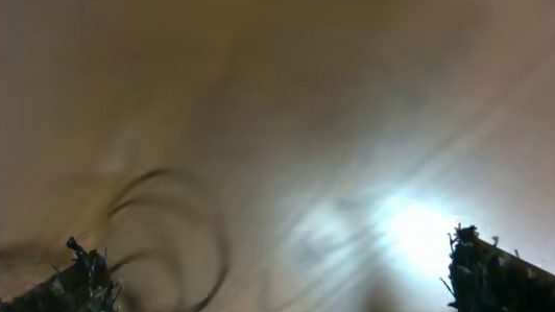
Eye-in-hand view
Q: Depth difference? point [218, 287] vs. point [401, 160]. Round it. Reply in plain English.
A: Point [218, 287] sits 7 cm further back.
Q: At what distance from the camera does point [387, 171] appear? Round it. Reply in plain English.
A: Close to 35 cm.
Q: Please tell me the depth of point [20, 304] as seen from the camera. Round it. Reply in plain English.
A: Roughly 7 cm from the viewpoint.
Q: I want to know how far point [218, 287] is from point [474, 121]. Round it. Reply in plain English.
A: I get 34 cm.
